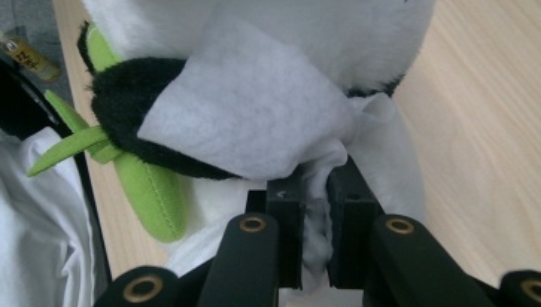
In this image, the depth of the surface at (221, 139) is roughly 3.5 inches.
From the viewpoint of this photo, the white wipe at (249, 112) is 3.6 inches away.
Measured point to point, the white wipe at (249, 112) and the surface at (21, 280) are 11.1 inches apart.
